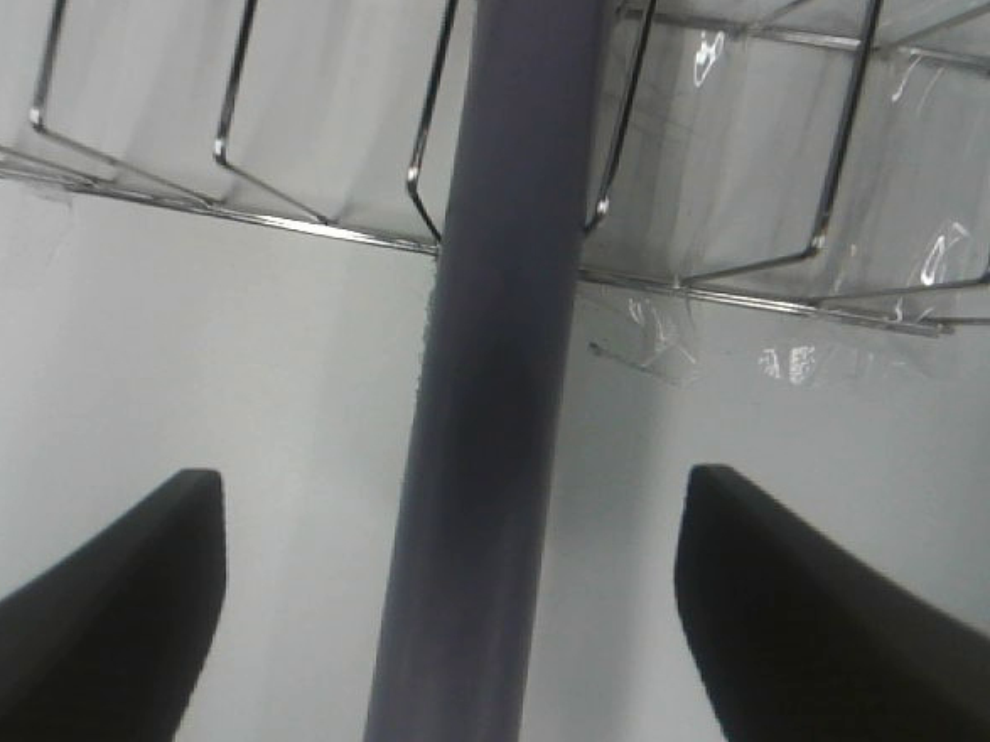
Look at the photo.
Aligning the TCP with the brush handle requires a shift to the right.
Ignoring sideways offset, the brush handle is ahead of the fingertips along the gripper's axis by 6 cm.
